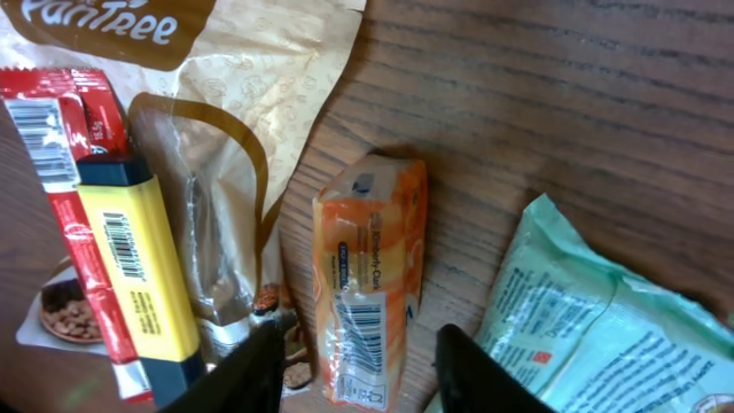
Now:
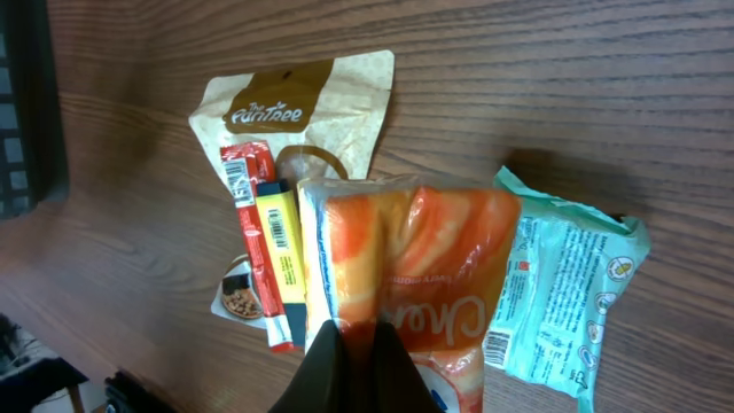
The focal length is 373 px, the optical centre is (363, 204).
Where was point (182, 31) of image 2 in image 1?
out of view
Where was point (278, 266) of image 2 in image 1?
[127, 303]
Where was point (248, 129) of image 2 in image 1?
[61, 39]
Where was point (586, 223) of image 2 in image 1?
[680, 330]
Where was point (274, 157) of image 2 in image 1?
[124, 106]
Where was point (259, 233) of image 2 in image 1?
[93, 242]
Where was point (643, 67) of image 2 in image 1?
out of view
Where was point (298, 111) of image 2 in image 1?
[170, 23]
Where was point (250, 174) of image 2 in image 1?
[71, 133]
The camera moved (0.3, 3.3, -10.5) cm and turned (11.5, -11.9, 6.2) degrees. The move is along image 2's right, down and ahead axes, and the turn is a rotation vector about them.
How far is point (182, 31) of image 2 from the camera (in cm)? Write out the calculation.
Match in image 1: out of view, so can't triangulate
Depth by eye ≈ 32.2 cm
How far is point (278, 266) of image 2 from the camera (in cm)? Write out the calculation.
Match in image 1: (127, 303)
Lens distortion: small
Corrected for the turn = (127, 303) rotated by (-11.5, 11.9, -6.2) degrees = (226, 395)
Parallax in y = 395 - 266 = 129 px
Pixels from centre = 395 - 204 = 191 px
Depth = (focal length × move down - pixels from centre × move ahead) / parallax = (373 × 3.3 - 191 × (-10.5)) / 129 = (1230.9 - (-2005.5)) / 129 = 3236.4 / 129 = 25.1 cm
